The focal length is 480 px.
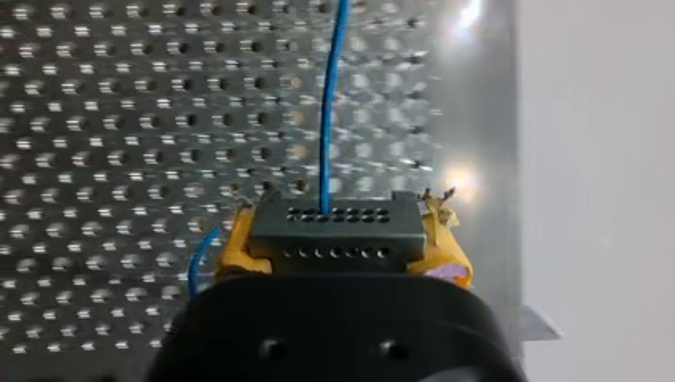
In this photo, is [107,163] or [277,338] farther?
[107,163]

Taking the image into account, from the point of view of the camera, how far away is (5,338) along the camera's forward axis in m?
0.292

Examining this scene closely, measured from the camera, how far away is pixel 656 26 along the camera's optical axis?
11.69 inches

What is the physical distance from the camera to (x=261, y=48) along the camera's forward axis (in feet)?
0.915

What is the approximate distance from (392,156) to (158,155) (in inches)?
5.49

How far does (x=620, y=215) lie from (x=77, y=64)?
0.343 m

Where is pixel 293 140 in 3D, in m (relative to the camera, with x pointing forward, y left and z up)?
(0.287, 0.027, 0.038)

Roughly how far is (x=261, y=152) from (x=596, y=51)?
0.703 feet

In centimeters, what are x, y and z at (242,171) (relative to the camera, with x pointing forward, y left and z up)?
(28.7, 5.8, 2.0)

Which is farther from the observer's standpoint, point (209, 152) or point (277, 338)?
point (209, 152)

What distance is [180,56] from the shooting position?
0.907 ft

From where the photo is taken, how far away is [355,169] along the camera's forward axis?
0.291 meters

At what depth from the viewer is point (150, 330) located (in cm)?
29.6

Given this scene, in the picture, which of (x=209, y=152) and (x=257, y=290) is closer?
(x=257, y=290)

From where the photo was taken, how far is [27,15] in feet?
0.883

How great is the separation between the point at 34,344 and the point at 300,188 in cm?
18.8

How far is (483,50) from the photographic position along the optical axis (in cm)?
28.5

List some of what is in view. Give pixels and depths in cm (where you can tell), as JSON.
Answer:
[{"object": "connector", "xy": [335, 231], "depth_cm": 11.8}, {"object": "blue cable", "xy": [330, 102]}]
